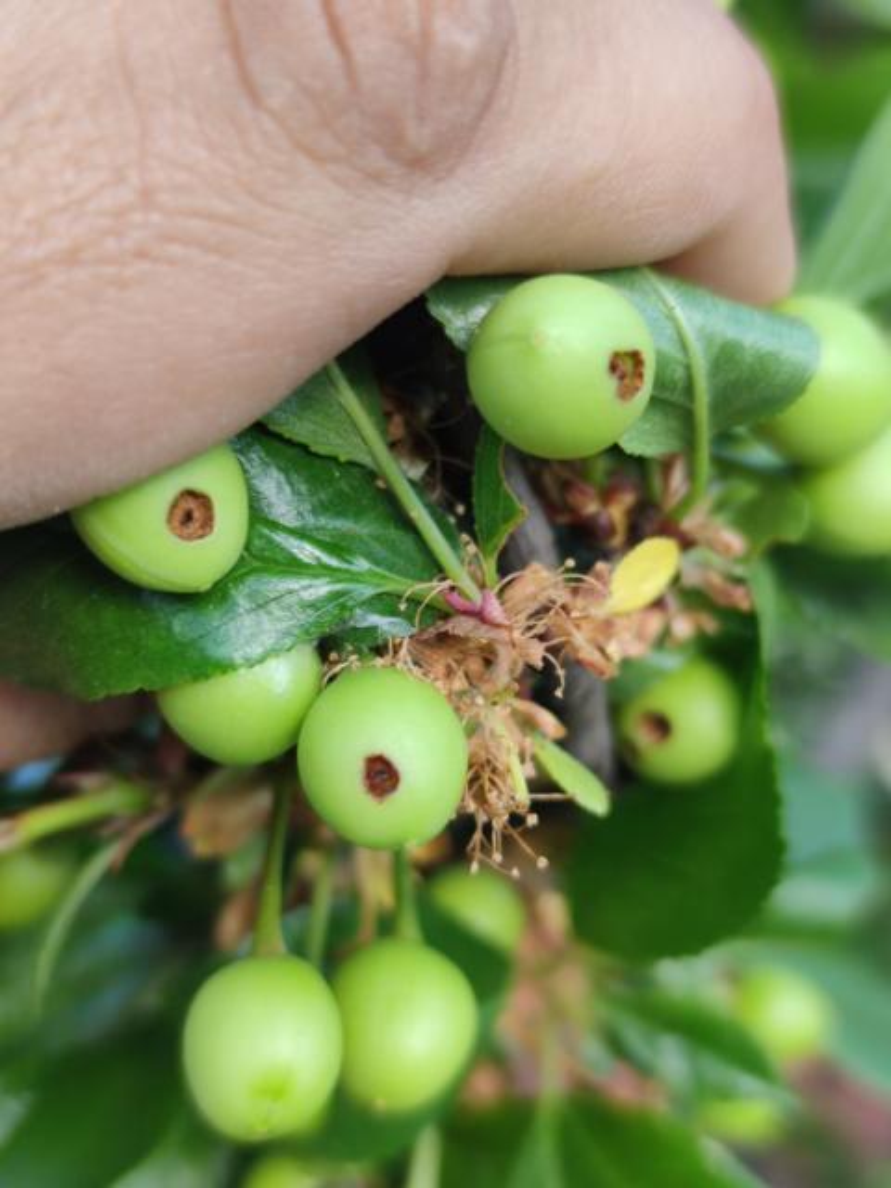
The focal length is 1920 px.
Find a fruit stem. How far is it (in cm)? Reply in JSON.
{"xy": [401, 485], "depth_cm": 14.8}
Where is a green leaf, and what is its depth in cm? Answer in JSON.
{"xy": [717, 336], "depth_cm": 15.2}
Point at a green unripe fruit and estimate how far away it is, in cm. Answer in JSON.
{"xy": [561, 366], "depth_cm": 13.4}
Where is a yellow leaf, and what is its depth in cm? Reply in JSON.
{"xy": [643, 574], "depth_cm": 15.5}
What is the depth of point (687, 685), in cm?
17.1
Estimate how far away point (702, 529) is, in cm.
16.6
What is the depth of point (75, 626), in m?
0.143
